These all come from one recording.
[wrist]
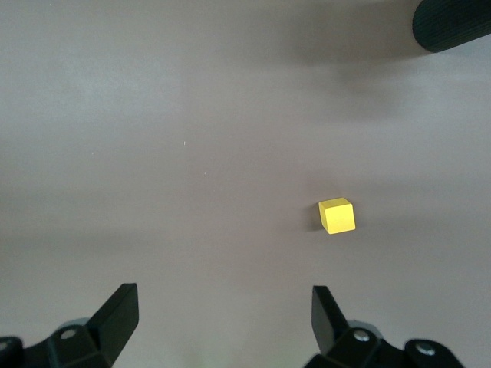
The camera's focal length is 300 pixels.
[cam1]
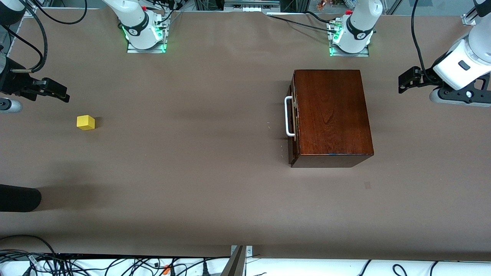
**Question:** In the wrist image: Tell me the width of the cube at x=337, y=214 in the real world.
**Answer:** roughly 6.0 centimeters

